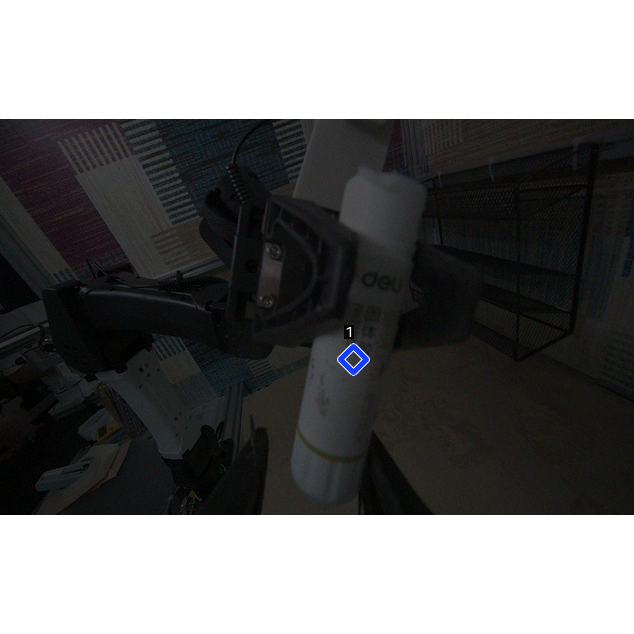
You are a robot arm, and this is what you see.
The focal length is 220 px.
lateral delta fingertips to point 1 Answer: Right: 0.5 inches
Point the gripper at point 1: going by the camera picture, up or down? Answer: Up
